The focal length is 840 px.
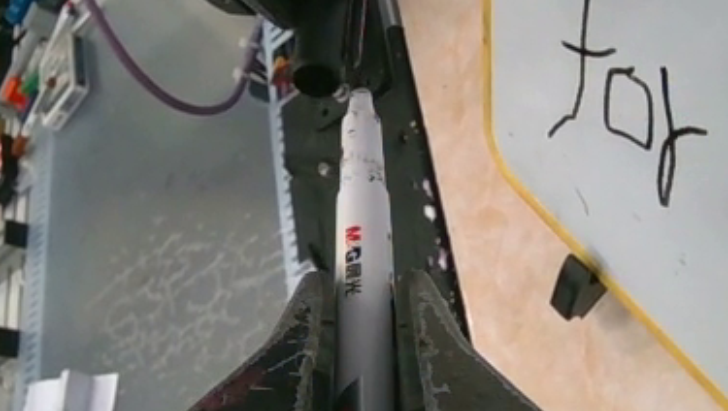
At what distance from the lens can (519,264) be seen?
44.3 cm

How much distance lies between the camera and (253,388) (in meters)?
0.093

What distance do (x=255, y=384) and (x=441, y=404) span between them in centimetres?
2.1

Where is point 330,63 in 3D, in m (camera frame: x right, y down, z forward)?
(-0.007, -0.029, 0.172)

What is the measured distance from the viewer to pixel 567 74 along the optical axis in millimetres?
336

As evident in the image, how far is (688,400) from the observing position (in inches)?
14.16

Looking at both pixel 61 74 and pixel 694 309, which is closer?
pixel 694 309

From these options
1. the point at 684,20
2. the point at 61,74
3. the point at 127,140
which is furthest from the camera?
the point at 61,74

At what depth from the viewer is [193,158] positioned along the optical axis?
70.1cm

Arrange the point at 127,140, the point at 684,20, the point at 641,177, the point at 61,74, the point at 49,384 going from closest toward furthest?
the point at 684,20 → the point at 641,177 → the point at 49,384 → the point at 127,140 → the point at 61,74

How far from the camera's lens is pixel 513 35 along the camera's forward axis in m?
0.364

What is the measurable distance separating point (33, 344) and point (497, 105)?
588 mm

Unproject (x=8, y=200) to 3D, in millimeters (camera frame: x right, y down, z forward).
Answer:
(-398, -7, 959)

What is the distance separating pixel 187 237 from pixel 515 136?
35.1cm

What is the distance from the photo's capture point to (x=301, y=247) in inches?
22.31

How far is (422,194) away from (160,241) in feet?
0.932

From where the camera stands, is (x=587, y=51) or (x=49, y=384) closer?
(x=587, y=51)

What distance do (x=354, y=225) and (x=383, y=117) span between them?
0.403 m

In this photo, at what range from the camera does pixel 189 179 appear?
695 mm

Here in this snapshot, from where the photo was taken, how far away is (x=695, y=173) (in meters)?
0.284

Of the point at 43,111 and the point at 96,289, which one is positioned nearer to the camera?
the point at 96,289

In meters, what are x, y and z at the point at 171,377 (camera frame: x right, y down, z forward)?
(-0.142, 0.127, 0.636)

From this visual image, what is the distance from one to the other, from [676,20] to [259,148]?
413 mm
